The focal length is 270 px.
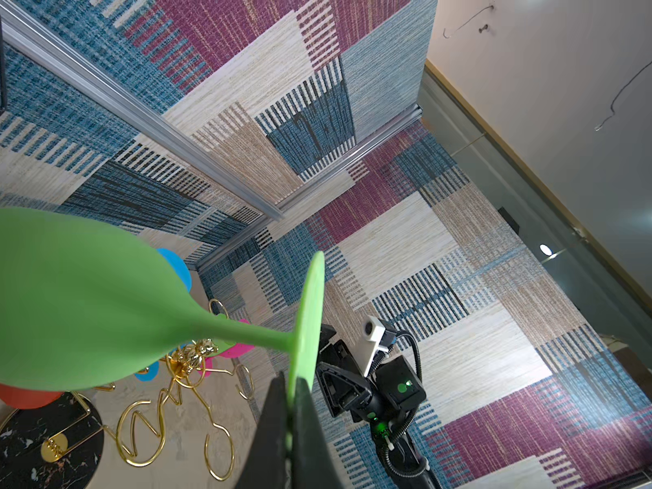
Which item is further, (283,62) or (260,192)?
(260,192)

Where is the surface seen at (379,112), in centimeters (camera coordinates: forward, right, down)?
(84.1, 15.4, -37.2)

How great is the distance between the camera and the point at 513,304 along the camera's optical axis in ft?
2.687

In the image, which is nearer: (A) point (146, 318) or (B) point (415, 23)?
(A) point (146, 318)

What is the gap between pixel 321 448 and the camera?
68 millimetres

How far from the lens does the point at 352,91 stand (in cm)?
67.8

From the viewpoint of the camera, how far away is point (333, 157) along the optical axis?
92.0cm

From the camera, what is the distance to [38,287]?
0.096 metres

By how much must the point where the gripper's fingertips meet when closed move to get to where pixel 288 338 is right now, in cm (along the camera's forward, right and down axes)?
(0.5, -0.1, -1.6)

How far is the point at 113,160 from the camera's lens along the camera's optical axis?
0.474 m

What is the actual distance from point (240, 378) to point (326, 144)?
771mm

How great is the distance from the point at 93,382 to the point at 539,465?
1.023 metres

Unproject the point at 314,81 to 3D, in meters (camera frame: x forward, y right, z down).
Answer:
(0.578, -0.028, -0.327)

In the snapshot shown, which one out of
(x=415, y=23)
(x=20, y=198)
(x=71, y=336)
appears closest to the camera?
(x=71, y=336)

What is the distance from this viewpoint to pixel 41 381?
0.099 meters

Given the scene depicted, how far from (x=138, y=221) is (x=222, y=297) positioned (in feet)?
1.483

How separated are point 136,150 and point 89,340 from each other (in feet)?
1.685

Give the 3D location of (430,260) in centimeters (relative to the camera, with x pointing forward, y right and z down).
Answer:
(87.6, 30.7, 4.3)

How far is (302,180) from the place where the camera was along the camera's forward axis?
3.078ft

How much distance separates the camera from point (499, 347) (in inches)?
32.07

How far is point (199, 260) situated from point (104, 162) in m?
0.586

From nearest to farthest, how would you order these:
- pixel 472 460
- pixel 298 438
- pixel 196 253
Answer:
pixel 298 438 < pixel 472 460 < pixel 196 253

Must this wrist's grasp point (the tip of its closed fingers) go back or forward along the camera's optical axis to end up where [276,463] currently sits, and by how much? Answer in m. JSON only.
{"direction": "back", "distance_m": 0.035}

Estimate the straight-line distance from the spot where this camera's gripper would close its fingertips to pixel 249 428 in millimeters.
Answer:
900

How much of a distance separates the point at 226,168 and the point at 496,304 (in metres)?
0.806

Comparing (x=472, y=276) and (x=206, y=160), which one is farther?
(x=472, y=276)

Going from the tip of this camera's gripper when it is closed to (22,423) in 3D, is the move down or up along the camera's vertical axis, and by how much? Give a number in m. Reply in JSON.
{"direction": "down", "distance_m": 0.197}
